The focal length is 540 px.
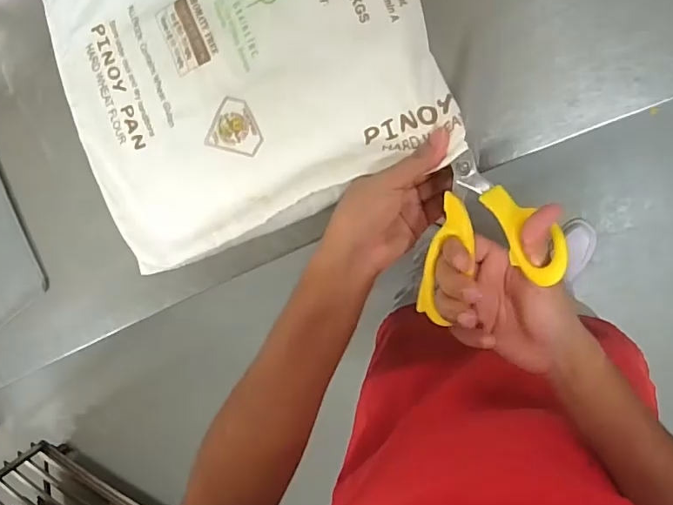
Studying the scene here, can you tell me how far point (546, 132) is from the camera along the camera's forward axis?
0.440m

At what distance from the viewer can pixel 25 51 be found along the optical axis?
23.83 inches

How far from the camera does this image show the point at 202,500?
1.254 feet

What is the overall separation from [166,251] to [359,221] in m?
0.252

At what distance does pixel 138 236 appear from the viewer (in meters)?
0.586

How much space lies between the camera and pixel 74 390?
7.367ft

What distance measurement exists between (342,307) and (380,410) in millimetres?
219

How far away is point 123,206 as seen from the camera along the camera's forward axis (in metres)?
0.587

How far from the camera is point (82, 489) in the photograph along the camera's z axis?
235.4 cm

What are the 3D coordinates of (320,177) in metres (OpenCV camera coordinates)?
(-0.014, -0.067, 0.469)

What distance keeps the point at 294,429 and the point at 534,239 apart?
0.237 meters

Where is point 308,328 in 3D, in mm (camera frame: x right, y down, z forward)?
(-22, 59, 413)

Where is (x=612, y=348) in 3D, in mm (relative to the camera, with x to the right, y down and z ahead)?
(362, 121, 628)

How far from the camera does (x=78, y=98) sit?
22.68 inches

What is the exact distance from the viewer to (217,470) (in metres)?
0.389
